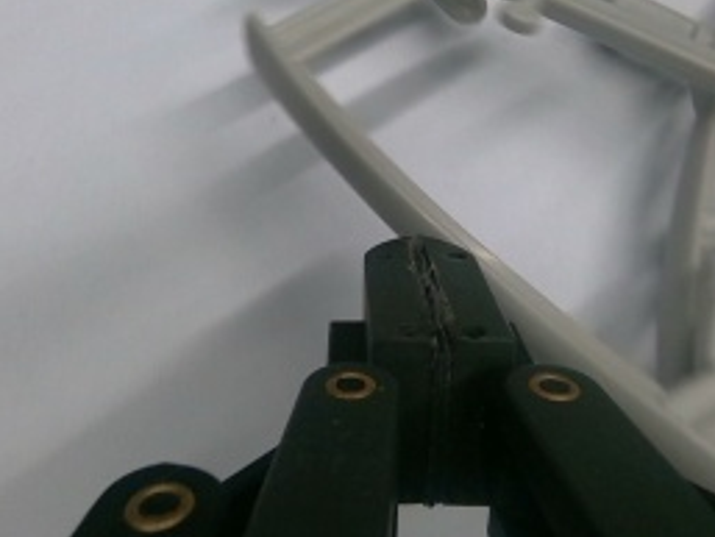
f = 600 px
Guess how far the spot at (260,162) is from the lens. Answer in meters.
0.150 m.
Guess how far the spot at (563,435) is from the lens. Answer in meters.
0.063 m.
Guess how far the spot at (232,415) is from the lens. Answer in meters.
0.123 m.
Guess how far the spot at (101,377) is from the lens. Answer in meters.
0.123 m.
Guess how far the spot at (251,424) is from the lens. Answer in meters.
0.122 m.
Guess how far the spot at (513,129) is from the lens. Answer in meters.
0.163 m.
